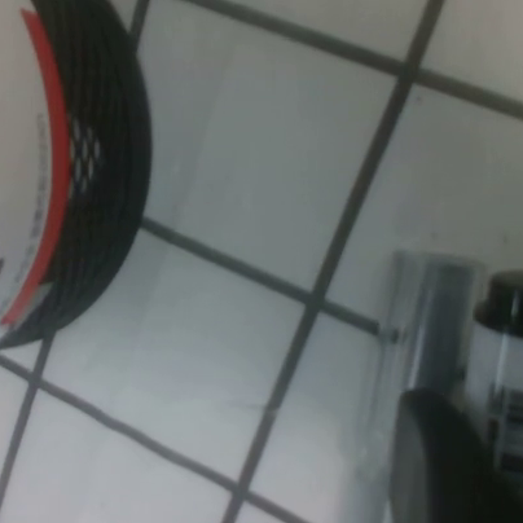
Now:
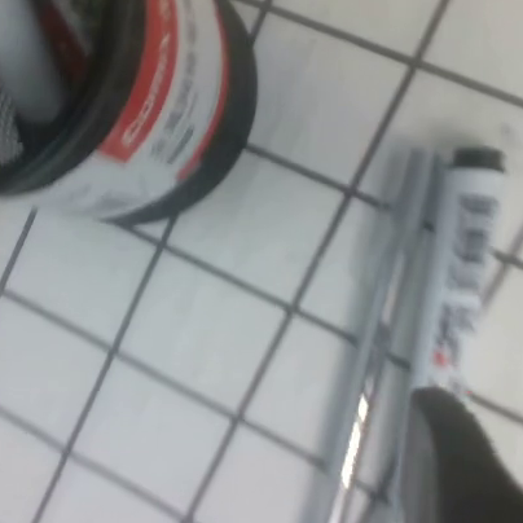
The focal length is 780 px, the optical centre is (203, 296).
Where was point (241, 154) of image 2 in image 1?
[136, 237]
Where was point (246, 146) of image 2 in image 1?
[143, 224]
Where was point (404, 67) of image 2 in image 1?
[391, 84]
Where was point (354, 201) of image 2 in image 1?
[323, 320]
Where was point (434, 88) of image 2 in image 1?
[448, 121]
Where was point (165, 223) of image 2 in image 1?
[36, 347]
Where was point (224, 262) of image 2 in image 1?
[130, 408]
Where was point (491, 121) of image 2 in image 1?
out of view
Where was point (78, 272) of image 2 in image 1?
out of view
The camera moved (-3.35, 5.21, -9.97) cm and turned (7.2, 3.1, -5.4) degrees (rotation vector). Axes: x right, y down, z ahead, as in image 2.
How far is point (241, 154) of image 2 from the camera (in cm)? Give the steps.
In image 1: (136, 237)
Lens distortion: small
With the camera's turn undone = (136, 237) rotated by (-7.2, -3.1, 5.4) degrees = (95, 327)
Disparity in y = 327 - 154 = 173 px
Pixels from centre = 327 - 296 = 31 px
Depth = (focal length * move down - pixels from centre * move ahead) / disparity = (780 * 5.21 - 31 * (-9.97)) / 173 = (4063.8 - (-309.07)) / 173 = 4372.87 / 173 = 25.3 cm
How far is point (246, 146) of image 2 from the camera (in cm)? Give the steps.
In image 1: (143, 224)
Lens distortion: small
With the camera's turn undone = (143, 224) rotated by (-7.2, -3.1, 5.4) degrees = (103, 315)
Disparity in y = 315 - 146 = 169 px
Pixels from centre = 315 - 296 = 19 px
Depth = (focal length * move down - pixels from centre * move ahead) / disparity = (780 * 5.21 - 19 * (-9.97)) / 169 = (4063.8 - (-189.43)) / 169 = 4253.23 / 169 = 25.2 cm
